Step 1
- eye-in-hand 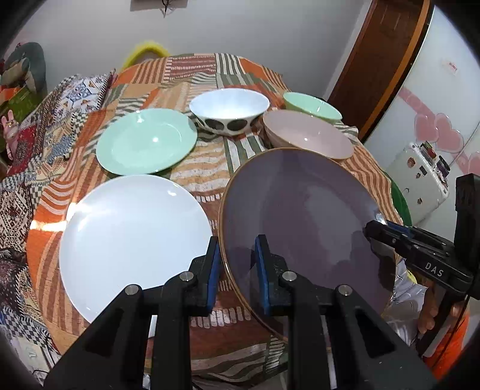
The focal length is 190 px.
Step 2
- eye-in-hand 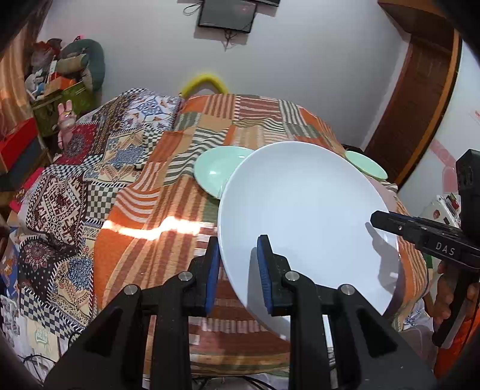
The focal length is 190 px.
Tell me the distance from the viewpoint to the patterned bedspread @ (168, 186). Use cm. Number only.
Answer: 36.6
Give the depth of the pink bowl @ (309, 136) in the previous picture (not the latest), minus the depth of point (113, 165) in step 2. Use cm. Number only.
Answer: -12.4
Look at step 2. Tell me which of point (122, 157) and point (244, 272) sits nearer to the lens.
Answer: point (244, 272)
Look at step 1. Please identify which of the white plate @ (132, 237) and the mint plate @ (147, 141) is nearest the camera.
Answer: white plate
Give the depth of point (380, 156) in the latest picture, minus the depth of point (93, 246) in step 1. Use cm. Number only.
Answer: 164.2
